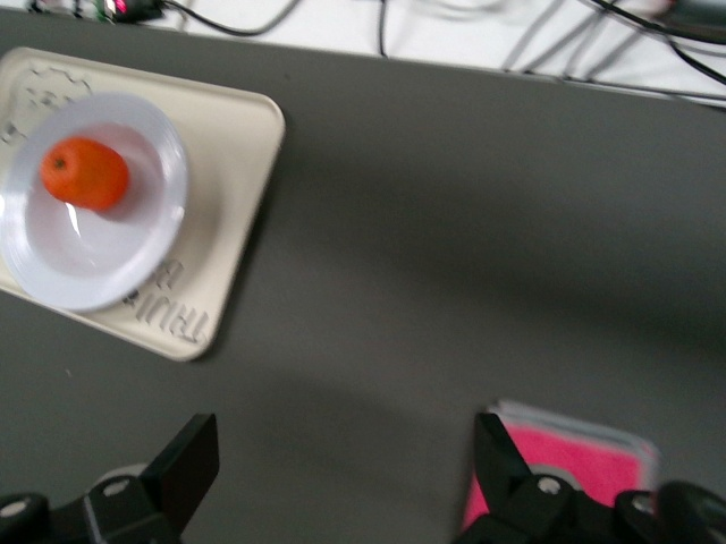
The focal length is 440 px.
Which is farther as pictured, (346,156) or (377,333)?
(346,156)

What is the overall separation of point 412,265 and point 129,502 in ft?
0.990

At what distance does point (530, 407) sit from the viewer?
1.124 feet

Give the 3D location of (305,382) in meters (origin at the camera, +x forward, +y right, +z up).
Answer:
(0.389, -0.054, -0.097)

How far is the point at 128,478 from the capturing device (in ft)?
0.375

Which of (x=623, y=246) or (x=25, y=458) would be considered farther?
(x=25, y=458)

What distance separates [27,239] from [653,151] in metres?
0.622

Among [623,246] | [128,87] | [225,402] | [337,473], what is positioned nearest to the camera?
[623,246]

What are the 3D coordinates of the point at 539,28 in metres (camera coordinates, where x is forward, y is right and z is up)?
(0.397, 0.157, 0.224)

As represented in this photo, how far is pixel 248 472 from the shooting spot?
1.276 feet

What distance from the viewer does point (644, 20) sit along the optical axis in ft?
1.227

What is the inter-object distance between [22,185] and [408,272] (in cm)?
45.2

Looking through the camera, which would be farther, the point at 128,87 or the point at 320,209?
the point at 128,87

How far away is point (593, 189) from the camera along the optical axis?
0.358 m

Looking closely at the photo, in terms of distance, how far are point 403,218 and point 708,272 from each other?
24.0 centimetres

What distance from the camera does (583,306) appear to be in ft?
1.137

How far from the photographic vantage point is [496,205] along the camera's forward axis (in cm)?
37.4

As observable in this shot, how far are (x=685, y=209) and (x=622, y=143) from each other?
7.2cm

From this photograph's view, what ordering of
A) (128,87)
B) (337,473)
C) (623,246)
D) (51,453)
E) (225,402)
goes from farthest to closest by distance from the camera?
(128,87), (51,453), (225,402), (337,473), (623,246)

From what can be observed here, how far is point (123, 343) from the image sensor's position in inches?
17.29

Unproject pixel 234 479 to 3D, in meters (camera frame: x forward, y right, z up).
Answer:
(0.391, -0.119, -0.185)

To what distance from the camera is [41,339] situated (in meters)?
0.463

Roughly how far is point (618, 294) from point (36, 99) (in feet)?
2.127
